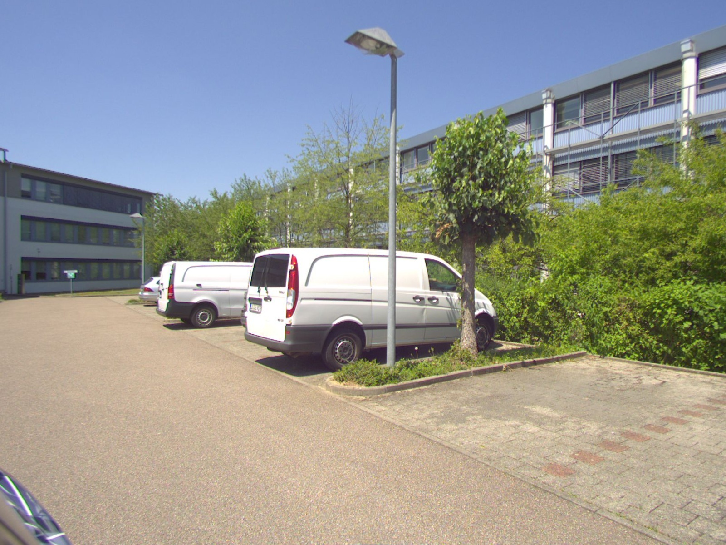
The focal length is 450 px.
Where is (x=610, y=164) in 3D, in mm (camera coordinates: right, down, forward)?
(12310, -5212, 22092)

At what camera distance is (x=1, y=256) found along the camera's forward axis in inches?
1385

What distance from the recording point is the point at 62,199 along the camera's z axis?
39.9 metres

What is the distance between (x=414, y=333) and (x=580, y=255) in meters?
4.78

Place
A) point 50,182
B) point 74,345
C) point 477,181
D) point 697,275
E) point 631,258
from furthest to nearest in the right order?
point 50,182 > point 74,345 > point 631,258 > point 697,275 > point 477,181

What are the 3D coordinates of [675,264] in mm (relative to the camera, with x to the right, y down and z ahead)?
(5470, -139, 7719)

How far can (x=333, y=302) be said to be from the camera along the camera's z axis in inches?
266

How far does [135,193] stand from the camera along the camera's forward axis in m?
47.2

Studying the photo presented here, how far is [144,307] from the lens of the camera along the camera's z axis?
23456mm

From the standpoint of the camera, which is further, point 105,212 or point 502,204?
point 105,212

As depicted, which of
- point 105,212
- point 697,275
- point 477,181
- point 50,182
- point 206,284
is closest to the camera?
point 477,181

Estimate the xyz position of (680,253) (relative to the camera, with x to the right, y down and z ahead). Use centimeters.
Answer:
(602, -35, 838)

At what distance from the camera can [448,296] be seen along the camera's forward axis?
27.0 feet

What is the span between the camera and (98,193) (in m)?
43.2

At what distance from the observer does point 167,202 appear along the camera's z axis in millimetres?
39351

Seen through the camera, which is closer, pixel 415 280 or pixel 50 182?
pixel 415 280

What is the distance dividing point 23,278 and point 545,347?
129ft

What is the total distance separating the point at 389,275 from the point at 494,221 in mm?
1887

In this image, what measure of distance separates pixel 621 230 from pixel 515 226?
407cm

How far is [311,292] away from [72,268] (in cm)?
4229

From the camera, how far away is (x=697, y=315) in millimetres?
6962

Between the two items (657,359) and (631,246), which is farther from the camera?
(631,246)

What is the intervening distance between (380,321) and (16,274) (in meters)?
39.7
